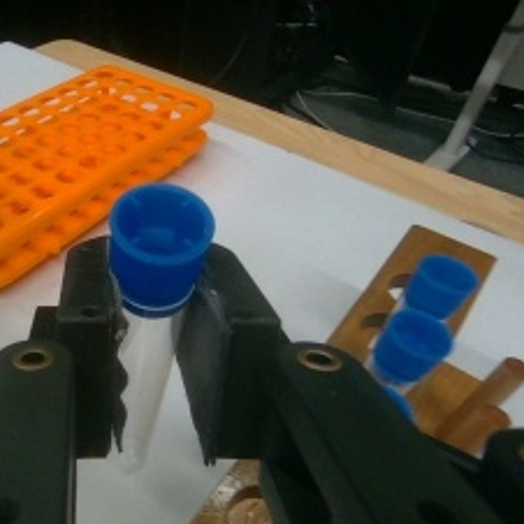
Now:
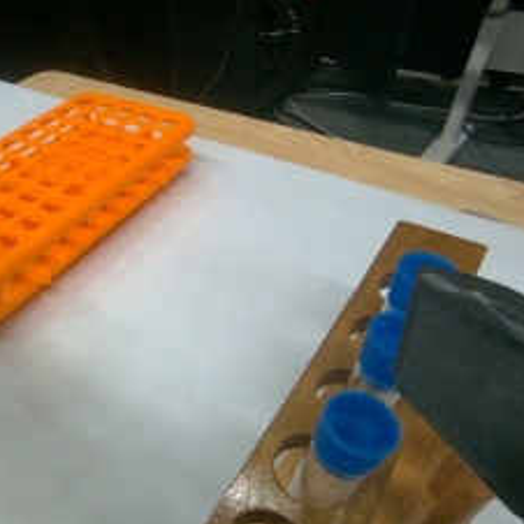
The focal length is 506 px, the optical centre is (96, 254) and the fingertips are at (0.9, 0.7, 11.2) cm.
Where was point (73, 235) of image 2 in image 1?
[84, 208]
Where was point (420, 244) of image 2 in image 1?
[433, 249]
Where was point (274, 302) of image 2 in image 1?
[279, 293]
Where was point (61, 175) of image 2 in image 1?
[77, 146]
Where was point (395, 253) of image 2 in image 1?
[408, 256]
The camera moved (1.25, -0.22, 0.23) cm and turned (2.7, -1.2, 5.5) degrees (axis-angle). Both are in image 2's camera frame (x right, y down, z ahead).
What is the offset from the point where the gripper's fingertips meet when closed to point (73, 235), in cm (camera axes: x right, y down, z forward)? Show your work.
In image 1: (84, 208)
Lens distortion: small
Without the rotation = (84, 208) rotated by (-2.7, 1.2, -5.5) degrees = (91, 233)
Parallax in x = 91 - 73 = 18 px
Pixels from centre = 91 - 96 = -5 px
Depth = (focal length * move right - pixels from centre * move ahead) / parallax = (506 * 1.25 - (-5) * 0.23) / 18 = (632.5 - (-1.15)) / 18 = 633.65 / 18 = 35.2 cm
Right of the camera = (x - centre x) * depth / focal length = (73 - 96) * 35.2 / 506 = -1.6 cm
Down from the camera = (y - centre y) * depth / focal length = (235 - 254) * 35.2 / 506 = -1.3 cm
Offset = (right, down, depth) - fingertips = (-1.6, -1.3, 35.2) - (0.9, 0.7, 11.2) = (-2.5, -2.0, 24.0) cm
Between the fingers? no
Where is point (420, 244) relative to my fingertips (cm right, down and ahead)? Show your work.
In image 1: (433, 249)
Lens distortion: small
Without the rotation = (433, 249) rotated by (-2.7, 1.2, -5.5) degrees = (447, 240)
Parallax in x = 447 - 420 = 27 px
Pixels from centre = 447 - 96 = 351 px
Depth = (focal length * move right - pixels from centre * move ahead) / parallax = (506 * 1.25 - 351 * 0.23) / 27 = (632.5 - 80.73) / 27 = 551.77 / 27 = 20.4 cm
Right of the camera = (x - centre x) * depth / focal length = (420 - 96) * 20.4 / 506 = 13.1 cm
Down from the camera = (y - centre y) * depth / focal length = (244 - 254) * 20.4 / 506 = -0.4 cm
Offset = (right, down, depth) - fingertips = (13.1, -0.4, 20.4) - (0.9, 0.7, 11.2) = (12.2, -1.1, 9.2) cm
Between the fingers? no
